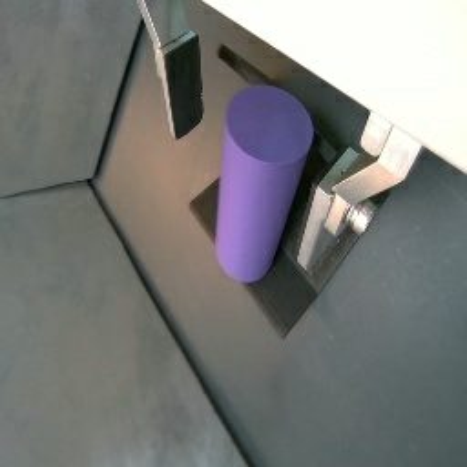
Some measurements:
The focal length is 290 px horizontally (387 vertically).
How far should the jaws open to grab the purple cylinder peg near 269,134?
roughly 44 mm
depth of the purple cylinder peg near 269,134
roughly 153 mm
